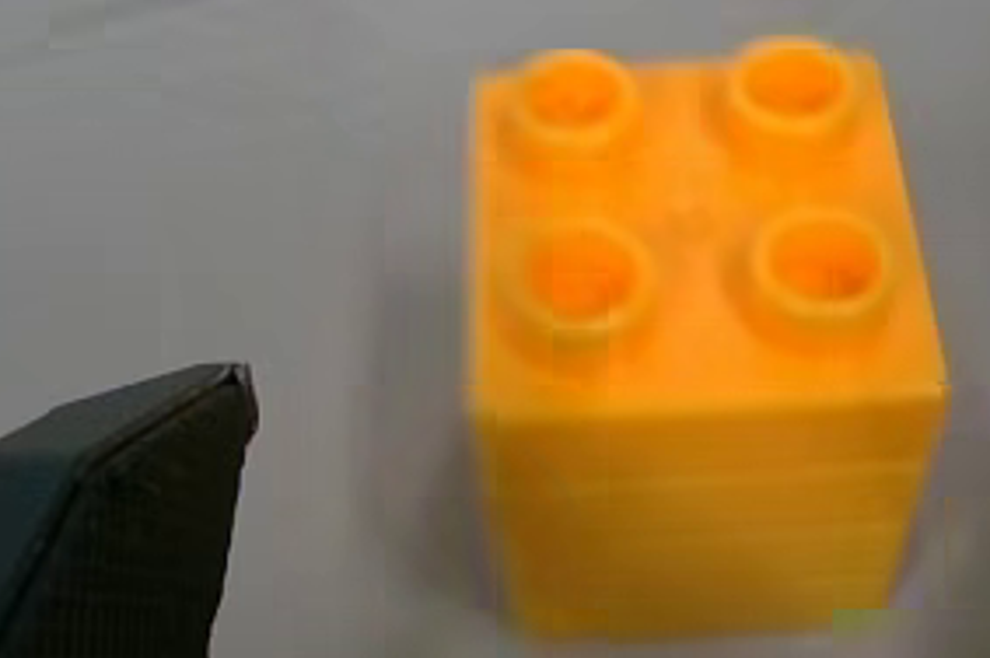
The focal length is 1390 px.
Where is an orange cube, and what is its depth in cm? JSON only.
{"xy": [701, 341], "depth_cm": 10.1}
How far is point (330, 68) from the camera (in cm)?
17.1
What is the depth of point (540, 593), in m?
0.115
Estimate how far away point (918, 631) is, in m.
0.125
